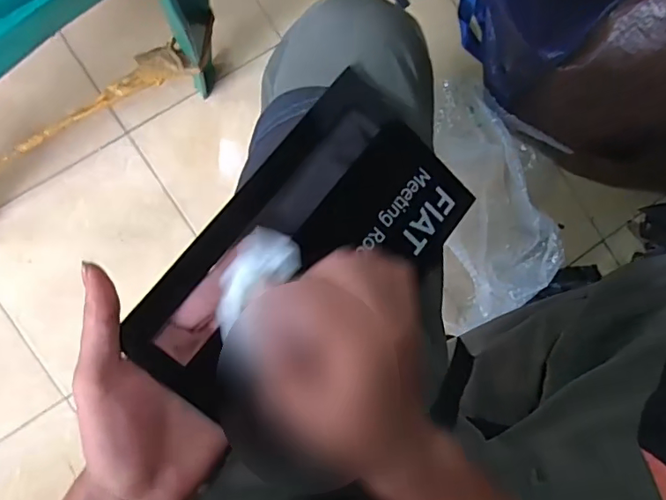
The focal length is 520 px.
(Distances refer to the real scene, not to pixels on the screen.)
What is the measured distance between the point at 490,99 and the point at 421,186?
61.5cm

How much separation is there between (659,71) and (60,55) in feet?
2.818

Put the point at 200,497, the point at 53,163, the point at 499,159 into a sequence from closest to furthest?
the point at 200,497
the point at 53,163
the point at 499,159

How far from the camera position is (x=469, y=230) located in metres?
0.869

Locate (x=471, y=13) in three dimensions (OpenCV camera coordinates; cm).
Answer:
(24.0, -40.9, 90.5)

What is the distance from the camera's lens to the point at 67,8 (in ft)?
1.685

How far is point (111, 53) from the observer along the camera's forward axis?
2.557 feet

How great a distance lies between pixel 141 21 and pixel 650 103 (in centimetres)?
74.1

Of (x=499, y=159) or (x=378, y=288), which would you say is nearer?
(x=378, y=288)

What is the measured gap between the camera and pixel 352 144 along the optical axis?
34.5 cm

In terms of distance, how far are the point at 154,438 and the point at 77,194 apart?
62.1 cm

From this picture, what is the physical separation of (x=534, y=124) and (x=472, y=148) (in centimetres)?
10.5

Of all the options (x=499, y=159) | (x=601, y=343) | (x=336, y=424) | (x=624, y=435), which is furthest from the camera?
(x=499, y=159)

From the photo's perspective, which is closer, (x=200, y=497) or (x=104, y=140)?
(x=200, y=497)

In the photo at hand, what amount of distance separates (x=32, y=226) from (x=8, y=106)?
0.187m

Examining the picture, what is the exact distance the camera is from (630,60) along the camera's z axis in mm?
670

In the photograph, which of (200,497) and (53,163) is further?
(53,163)

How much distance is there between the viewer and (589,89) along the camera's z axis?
73.9cm

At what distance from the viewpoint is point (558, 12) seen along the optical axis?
0.776m

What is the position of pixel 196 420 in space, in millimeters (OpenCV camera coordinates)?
(-80, 99, 304)

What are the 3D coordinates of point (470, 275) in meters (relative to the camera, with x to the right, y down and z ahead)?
(0.232, 0.044, 0.879)

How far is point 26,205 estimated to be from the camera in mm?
792

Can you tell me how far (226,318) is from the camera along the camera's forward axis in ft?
0.993
